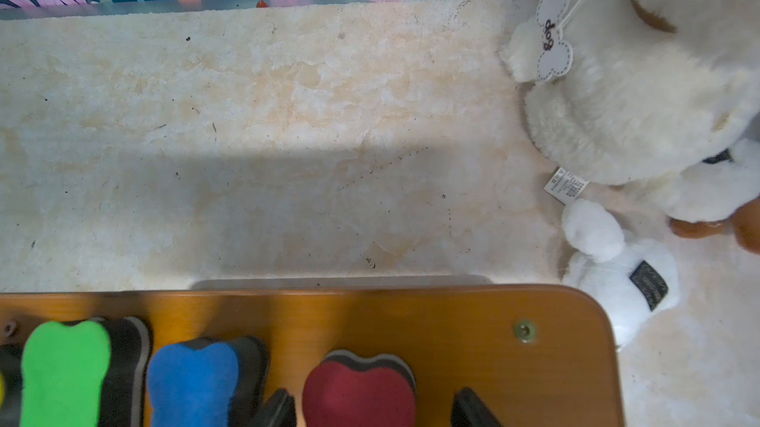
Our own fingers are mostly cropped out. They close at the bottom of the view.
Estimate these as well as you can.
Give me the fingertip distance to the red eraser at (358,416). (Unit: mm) ~7 millimetres.
